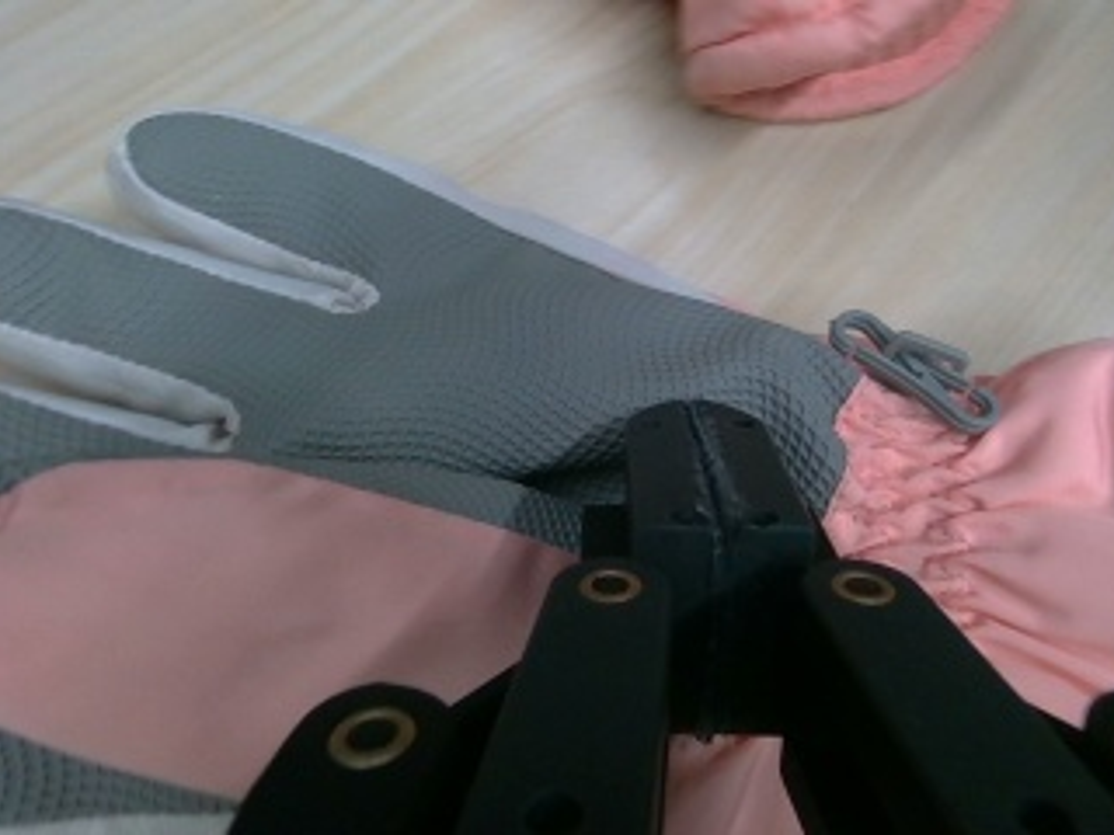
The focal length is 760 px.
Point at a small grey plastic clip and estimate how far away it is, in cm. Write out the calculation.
Location: (913, 367)
Opposite edges: (841, 317), (997, 415)
Apparent size = √((997 − 841)² + (415 − 317)²) = 184 px
Real size ≈ 3.2 cm
Depth = focal length × real size ÷ apparent size = 760 × 3.2 ÷ 184 = 13.2 cm
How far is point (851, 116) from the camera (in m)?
0.169
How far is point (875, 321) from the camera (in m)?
0.139
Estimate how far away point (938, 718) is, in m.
0.055
